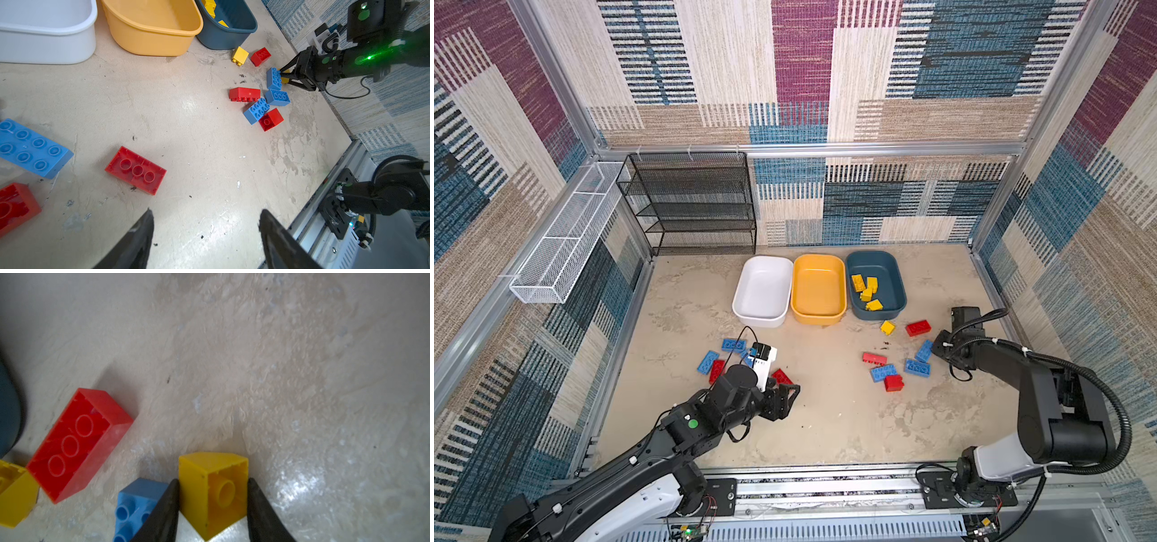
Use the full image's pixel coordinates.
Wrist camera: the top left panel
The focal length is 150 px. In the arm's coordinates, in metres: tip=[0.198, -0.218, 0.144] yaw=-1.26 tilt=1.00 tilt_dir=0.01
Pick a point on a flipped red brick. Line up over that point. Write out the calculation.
Flipped red brick: pixel (135, 169)
Going straight down, the gripper lands at: (164, 214)
Offset right in the image ~ -0.046 m
Offset up in the image ~ 0.047 m
Image right, in the arm's axes = (cos(yaw), sin(yaw)) = (cos(-1.26), sin(-1.26)) = (0.306, -0.952)
Image up, in the arm's axes = (-sin(yaw), cos(yaw)) = (0.952, 0.306)
Move = offset right * image right + offset up * image up = -0.046 * (0.306, -0.952) + 0.047 * (0.952, 0.306) = (0.031, 0.058) m
Goal = tip + move = (0.198, -0.218) + (0.031, 0.058) = (0.229, -0.160) m
Distance to move = sqrt(0.031**2 + 0.058**2) = 0.066 m
Lined up before moving (within 0.02 m)? 0.066 >= 0.02, so no
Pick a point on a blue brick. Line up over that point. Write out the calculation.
Blue brick: pixel (274, 77)
Going straight down, the gripper lands at: (164, 214)
Offset right in the image ~ 0.252 m
Offset up in the image ~ 0.303 m
Image right, in the arm's axes = (cos(yaw), sin(yaw)) = (cos(-1.26), sin(-1.26)) = (0.306, -0.952)
Image up, in the arm's axes = (-sin(yaw), cos(yaw)) = (0.952, 0.306)
Move = offset right * image right + offset up * image up = 0.252 * (0.306, -0.952) + 0.303 * (0.952, 0.306) = (0.366, -0.147) m
Goal = tip + move = (0.198, -0.218) + (0.366, -0.147) = (0.564, -0.365) m
Distance to move = sqrt(0.366**2 + (-0.147)**2) = 0.394 m
Lined up before moving (within 0.02 m)? 0.394 >= 0.02, so no
